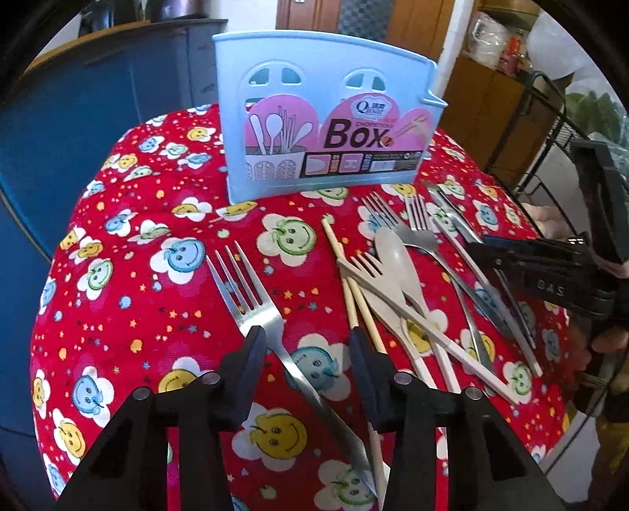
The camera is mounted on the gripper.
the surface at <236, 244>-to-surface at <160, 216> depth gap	2.8 centimeters.
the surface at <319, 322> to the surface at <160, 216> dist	16.1 centimeters.
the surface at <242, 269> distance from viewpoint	14.9 centimeters.
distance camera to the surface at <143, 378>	10.5 centimeters.
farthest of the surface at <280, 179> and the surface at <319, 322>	The surface at <280, 179>.
